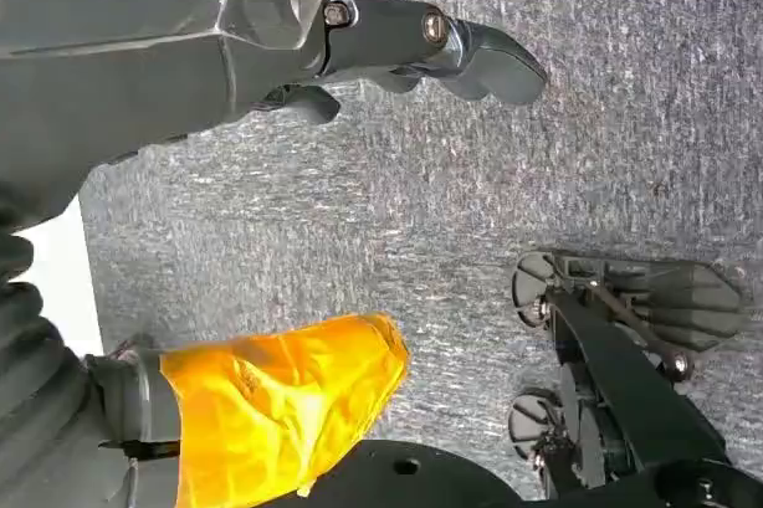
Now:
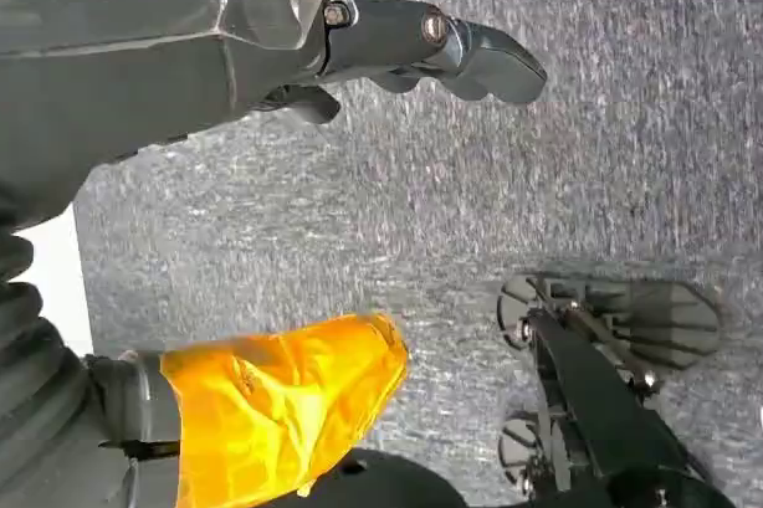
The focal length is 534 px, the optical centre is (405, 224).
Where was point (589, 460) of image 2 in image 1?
[625, 448]
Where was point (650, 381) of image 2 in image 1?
[681, 367]
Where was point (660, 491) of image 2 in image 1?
[704, 484]
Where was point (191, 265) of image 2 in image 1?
[197, 233]
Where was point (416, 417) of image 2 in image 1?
[425, 391]
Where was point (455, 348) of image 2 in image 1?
[467, 323]
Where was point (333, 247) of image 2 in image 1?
[343, 219]
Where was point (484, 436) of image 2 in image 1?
[493, 411]
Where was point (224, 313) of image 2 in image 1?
[230, 283]
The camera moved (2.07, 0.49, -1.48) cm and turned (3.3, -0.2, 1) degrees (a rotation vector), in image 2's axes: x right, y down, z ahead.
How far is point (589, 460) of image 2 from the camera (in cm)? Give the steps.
Same point in image 1: (625, 448)
Lens distortion: small
Without the rotation = (625, 448) rotated by (-3.3, 0.2, -1) degrees = (637, 481)
Disparity in x = 637 - 589 = 48 px
Pixels from centre = 637 - 405 = 232 px
Depth = (focal length · move right - pixels from centre · move ahead) / disparity = (534 · 2.07 - 232 · (-1.48)) / 48 = (1105.38 - (-343.36)) / 48 = 1448.74 / 48 = 30.2 cm
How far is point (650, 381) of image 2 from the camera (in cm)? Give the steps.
Same point in image 1: (681, 367)
Lens distortion: small
Without the rotation = (681, 367) rotated by (-3.3, 0.2, -1) degrees = (691, 396)
Disparity in x = 691 - 650 = 41 px
Pixels from centre = 691 - 405 = 286 px
Depth = (focal length · move right - pixels from centre · move ahead) / disparity = (534 · 2.07 - 286 · (-1.48)) / 41 = (1105.38 - (-423.28)) / 41 = 1528.66 / 41 = 37.3 cm
